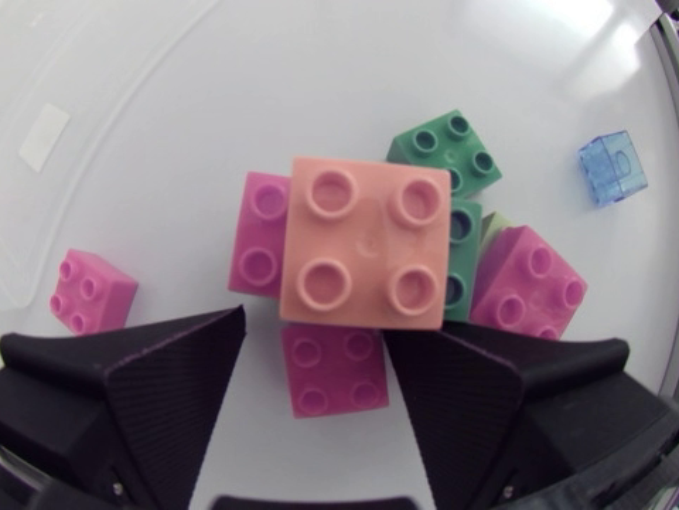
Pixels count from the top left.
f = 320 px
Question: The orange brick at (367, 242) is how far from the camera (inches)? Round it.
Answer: 2 inches

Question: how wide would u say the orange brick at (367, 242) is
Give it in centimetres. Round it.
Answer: 3 centimetres

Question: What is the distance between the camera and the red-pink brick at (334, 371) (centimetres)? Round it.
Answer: 9 centimetres

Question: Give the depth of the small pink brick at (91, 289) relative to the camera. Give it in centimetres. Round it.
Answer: 10 centimetres

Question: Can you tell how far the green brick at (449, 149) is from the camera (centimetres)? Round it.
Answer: 10 centimetres

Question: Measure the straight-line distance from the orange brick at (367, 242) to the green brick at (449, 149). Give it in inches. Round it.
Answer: 3 inches

